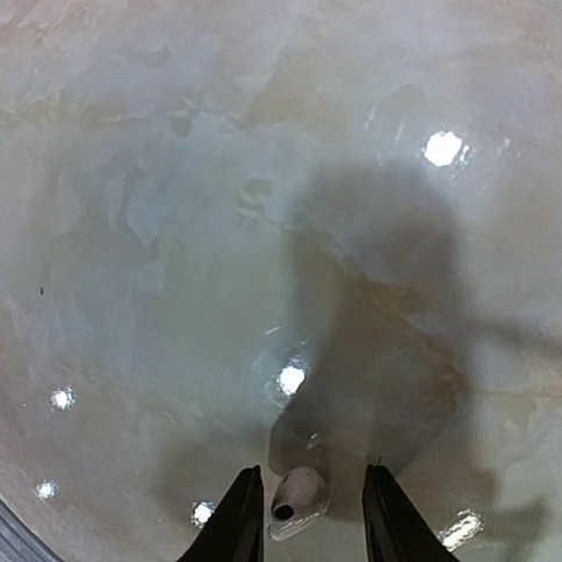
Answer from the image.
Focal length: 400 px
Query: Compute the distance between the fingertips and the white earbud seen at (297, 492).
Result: 0.5 cm
